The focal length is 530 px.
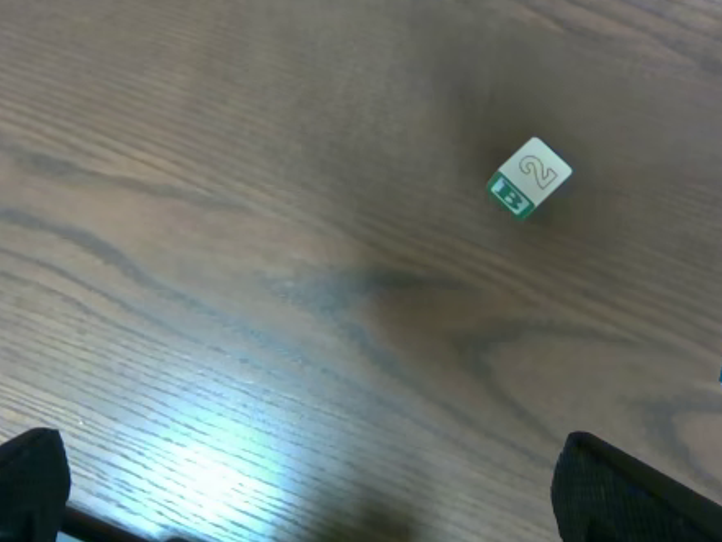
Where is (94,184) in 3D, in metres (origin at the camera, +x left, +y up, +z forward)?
(0.172, 0.056, 0.326)

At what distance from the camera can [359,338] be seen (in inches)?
12.47

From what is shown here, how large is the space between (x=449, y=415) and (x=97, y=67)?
0.32 metres

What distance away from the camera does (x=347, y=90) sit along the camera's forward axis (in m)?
0.34

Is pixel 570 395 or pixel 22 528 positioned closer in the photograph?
pixel 22 528

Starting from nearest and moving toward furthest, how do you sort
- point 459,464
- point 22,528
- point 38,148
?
point 22,528
point 459,464
point 38,148

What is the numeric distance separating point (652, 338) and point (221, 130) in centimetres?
28.9

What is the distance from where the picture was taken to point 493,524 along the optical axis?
0.992 ft

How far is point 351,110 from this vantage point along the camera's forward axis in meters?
0.34

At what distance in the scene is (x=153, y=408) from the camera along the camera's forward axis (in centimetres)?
30.4

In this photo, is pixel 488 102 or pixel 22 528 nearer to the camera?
pixel 22 528

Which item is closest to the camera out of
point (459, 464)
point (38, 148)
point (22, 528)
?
point (22, 528)

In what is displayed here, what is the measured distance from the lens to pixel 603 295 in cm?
32.8

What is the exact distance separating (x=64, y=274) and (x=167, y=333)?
0.08 m

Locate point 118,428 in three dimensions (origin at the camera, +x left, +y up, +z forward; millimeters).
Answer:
(144, -93, 301)

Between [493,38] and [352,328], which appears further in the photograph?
[493,38]

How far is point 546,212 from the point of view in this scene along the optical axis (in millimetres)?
336

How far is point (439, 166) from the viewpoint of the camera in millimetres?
338

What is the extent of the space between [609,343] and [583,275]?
1.62 inches

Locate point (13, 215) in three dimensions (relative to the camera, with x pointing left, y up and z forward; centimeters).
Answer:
(22.4, 3.6, 32.0)

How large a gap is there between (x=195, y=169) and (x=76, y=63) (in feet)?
0.38

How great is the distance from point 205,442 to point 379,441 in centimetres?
10.1

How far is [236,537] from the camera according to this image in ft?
0.96
